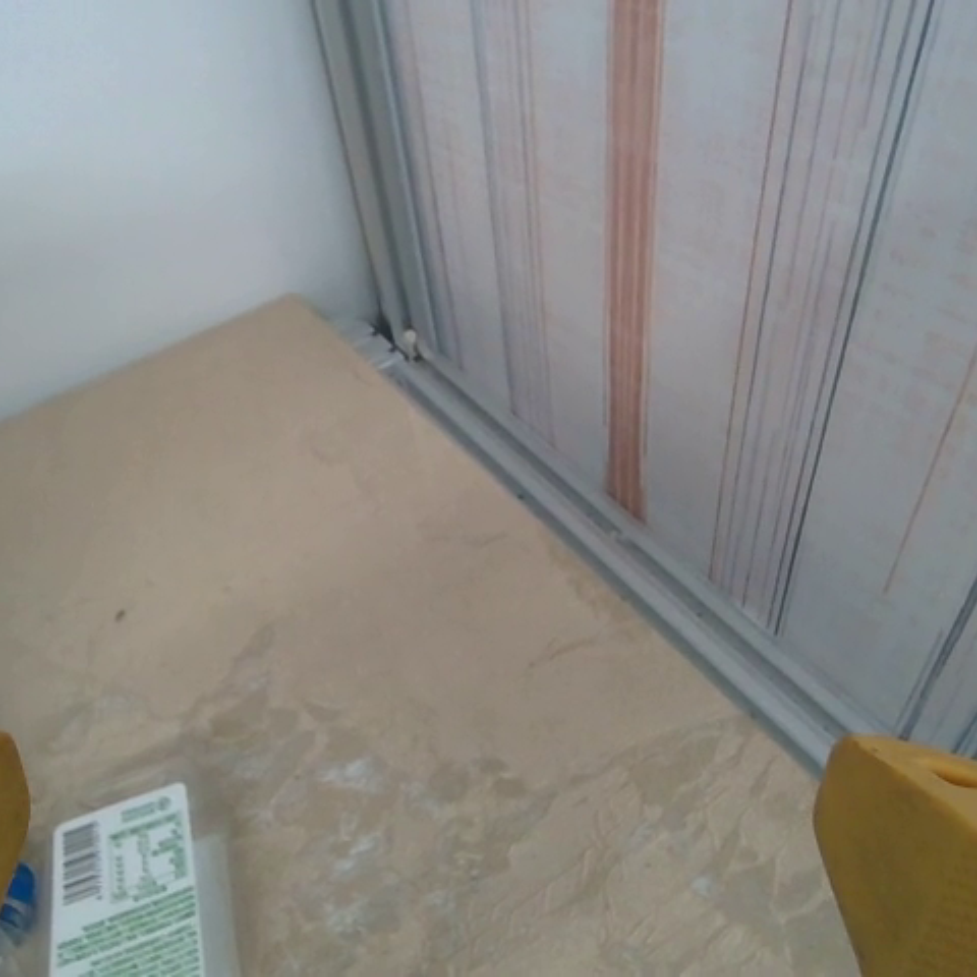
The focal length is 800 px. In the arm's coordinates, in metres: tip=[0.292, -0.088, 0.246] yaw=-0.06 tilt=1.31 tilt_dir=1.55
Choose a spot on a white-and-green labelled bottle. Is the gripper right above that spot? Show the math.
White-and-green labelled bottle: at (145, 886)
Spot straight below the gripper: below the image
Offset right in the image ≈ -0.134 m
Offset up in the image ≈ 0.069 m
Image right, in the arm's axes = (cos(yaw), sin(yaw)) = (cos(-0.06), sin(-0.06)) = (0.998, -0.060)
Image up, in the arm's axes = (-sin(yaw), cos(yaw)) = (0.060, 0.998)
Move = offset right × image right + offset up × image up = -0.134 × (0.998, -0.060) + 0.069 × (0.060, 0.998) = (-0.130, 0.077) m
Target = tip + move = (0.292, -0.088) + (-0.130, 0.077) = (0.162, -0.011) m
Length of the move = √((-0.130)² + 0.077²) = 0.151 m
Lined up (within 0.02 m)? 0.151 ≥ 0.02, so no
